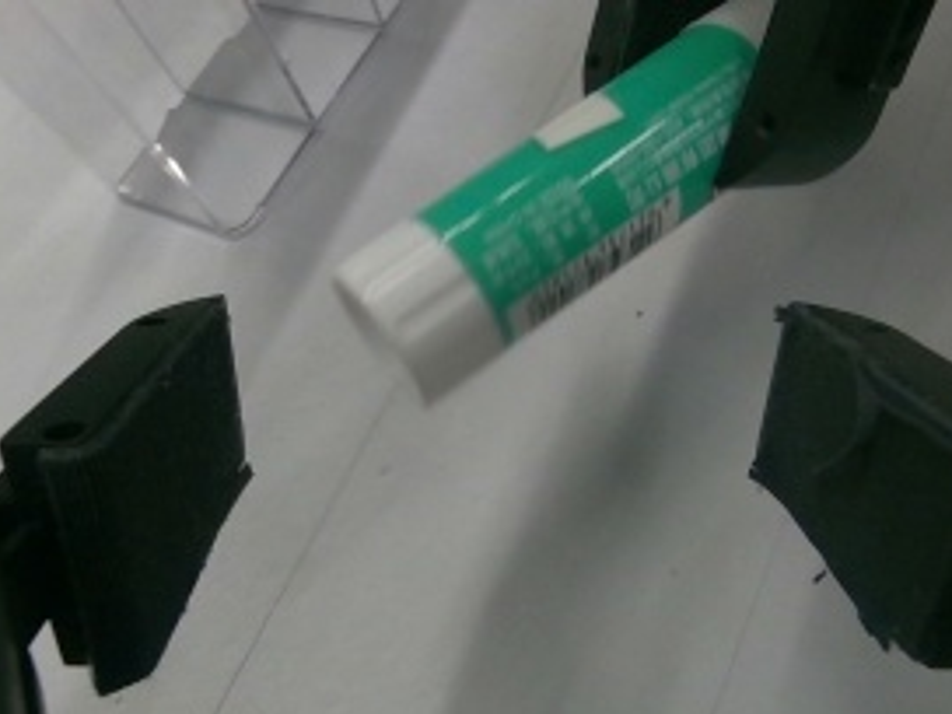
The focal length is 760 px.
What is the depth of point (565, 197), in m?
0.108
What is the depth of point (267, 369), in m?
0.199
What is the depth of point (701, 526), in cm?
15.4
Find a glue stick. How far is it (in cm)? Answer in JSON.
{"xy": [474, 271], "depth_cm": 10.5}
